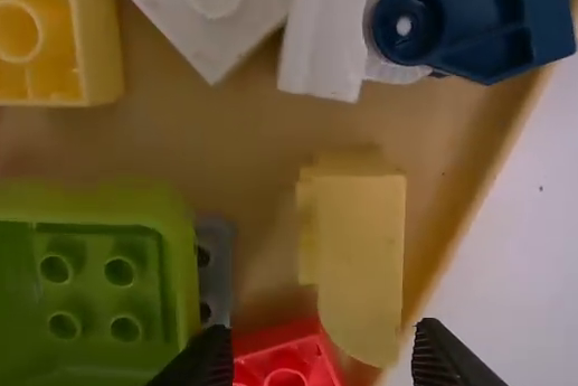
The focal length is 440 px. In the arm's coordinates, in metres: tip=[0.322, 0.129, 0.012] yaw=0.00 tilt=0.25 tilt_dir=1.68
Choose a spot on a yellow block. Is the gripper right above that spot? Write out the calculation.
Yellow block: pixel (349, 194)
Going straight down, the gripper lands at: (325, 330)
Gap right in the image ~ 0.006 m
Gap up in the image ~ 0.033 m
Image right, in the arm's axes = (cos(yaw), sin(yaw)) = (cos(0.00), sin(0.00)) = (1.000, 0.000)
Image up, in the arm's axes = (-sin(yaw), cos(yaw)) = (0.000, 1.000)
Move = gap right * image right + gap up * image up = 0.006 * (1.000, 0.000) + 0.033 * (0.000, 1.000) = (0.006, 0.033) m
Goal = tip + move = (0.322, 0.129) + (0.006, 0.033) = (0.328, 0.162) m
Distance to move = sqrt(0.006**2 + 0.033**2) = 0.034 m
Lined up (within 0.02 m)? 0.034 >= 0.02, so no
